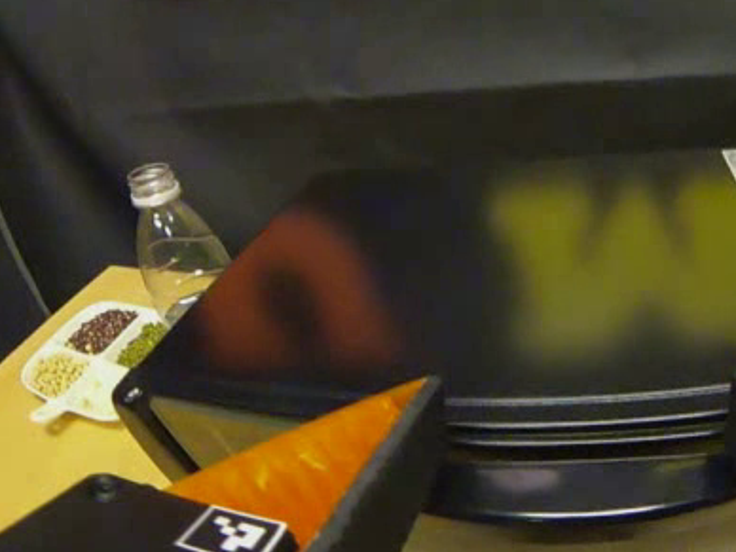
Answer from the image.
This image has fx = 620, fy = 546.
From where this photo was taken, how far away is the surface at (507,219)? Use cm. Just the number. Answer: 25.0
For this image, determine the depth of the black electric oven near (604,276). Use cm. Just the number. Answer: 19.9
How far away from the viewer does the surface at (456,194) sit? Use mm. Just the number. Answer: 282
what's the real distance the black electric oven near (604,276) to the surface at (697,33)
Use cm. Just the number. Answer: 38.2
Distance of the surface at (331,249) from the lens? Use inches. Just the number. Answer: 10.2
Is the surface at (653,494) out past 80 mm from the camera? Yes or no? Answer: Yes.
